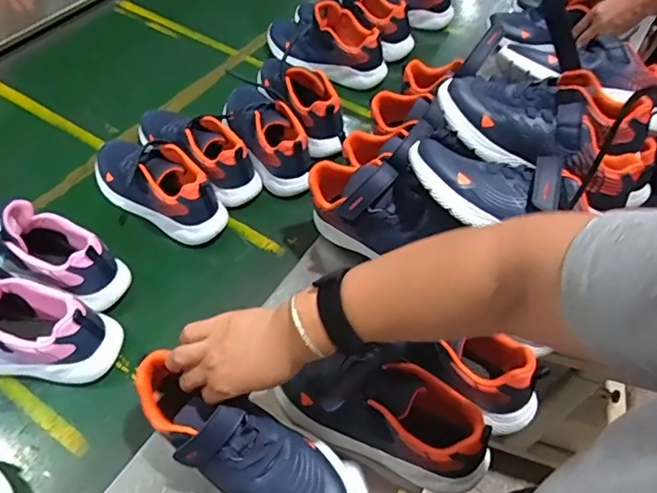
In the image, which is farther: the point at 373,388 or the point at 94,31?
the point at 94,31

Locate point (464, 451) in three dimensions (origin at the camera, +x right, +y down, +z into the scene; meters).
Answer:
(0.124, 0.187, 0.471)

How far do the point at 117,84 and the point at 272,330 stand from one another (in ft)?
3.081

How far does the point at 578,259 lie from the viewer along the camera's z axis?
0.934 ft

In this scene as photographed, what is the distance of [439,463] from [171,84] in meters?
0.960

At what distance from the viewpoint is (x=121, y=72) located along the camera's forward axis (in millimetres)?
1127

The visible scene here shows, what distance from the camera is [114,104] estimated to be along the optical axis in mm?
1136

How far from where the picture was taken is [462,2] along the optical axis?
129.5 centimetres

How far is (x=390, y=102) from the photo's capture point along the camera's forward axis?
0.798 meters

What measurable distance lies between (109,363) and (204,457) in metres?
0.220

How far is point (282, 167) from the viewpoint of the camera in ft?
2.547

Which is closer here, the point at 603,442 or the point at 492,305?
the point at 603,442

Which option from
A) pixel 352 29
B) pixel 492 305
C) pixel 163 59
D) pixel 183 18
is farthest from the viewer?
pixel 183 18

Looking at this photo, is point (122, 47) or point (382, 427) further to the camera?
point (122, 47)

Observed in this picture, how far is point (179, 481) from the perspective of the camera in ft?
1.699

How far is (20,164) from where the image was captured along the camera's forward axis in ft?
3.410

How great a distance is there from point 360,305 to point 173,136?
0.523 metres

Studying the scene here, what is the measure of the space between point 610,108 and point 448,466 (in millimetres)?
492

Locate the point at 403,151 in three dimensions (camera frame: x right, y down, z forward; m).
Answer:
(0.095, -0.121, 0.652)

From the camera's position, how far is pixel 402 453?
50.0 centimetres

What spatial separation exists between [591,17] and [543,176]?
0.604 m

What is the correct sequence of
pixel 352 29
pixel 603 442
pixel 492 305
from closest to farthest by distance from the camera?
pixel 603 442, pixel 492 305, pixel 352 29

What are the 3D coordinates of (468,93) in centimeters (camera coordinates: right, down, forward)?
(16.3, -17.9, 60.5)
